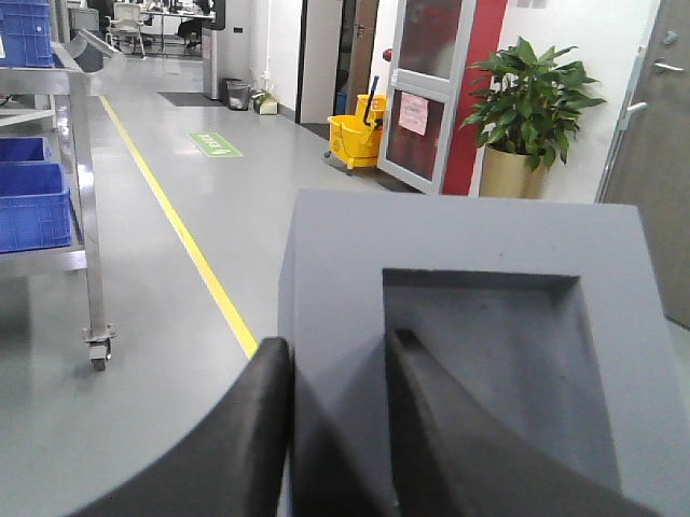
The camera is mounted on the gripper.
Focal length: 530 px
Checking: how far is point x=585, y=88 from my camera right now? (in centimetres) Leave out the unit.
249.6

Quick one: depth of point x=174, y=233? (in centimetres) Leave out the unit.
265.2

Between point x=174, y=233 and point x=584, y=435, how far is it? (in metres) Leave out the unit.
2.669

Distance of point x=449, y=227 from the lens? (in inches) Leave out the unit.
5.1

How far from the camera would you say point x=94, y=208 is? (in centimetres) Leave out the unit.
151.1

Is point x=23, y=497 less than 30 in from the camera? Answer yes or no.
no

